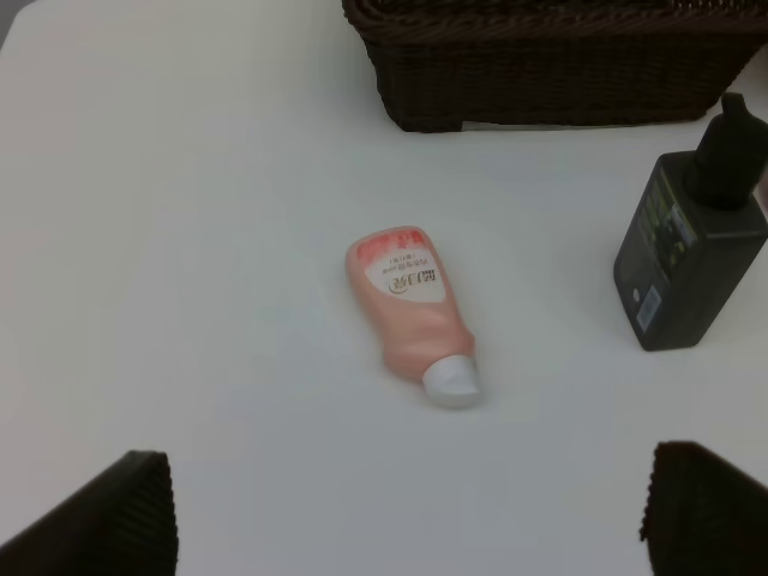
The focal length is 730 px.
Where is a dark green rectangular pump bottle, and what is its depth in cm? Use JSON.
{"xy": [697, 233], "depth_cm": 34.5}
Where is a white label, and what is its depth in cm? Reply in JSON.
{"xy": [406, 275], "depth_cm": 41.4}
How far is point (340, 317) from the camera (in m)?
0.43
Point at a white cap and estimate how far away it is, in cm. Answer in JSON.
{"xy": [451, 387], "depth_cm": 37.9}
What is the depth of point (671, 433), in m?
0.39
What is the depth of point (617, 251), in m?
0.47
